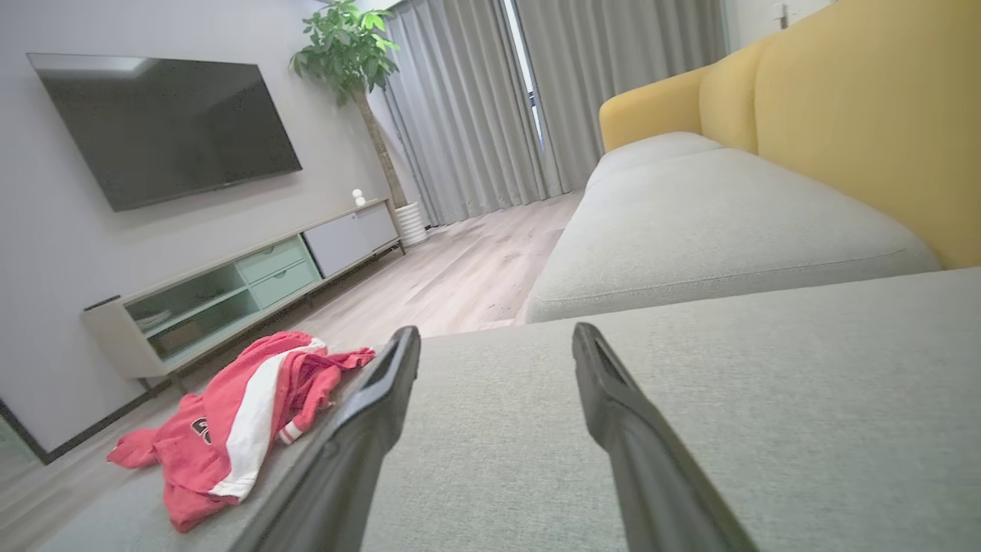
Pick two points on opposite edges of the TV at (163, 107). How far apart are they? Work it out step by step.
Real size ~ 74.0 cm
Endpoints: (152, 58), (184, 196)
Size in the image = sqrt((184 - 152)**2 + (196 - 58)**2) = 142 px
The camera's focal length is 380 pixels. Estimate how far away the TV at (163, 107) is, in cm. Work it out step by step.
Depth = focal length * real size / size in the image = 380 * 74.0 / 142 = 198.0 cm
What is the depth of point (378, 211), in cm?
293.7
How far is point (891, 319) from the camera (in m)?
0.279
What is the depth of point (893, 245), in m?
0.453
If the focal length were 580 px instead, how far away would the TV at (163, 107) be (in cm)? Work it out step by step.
Depth = focal length * real size / size in the image = 580 * 74.0 / 142 = 302.3 cm
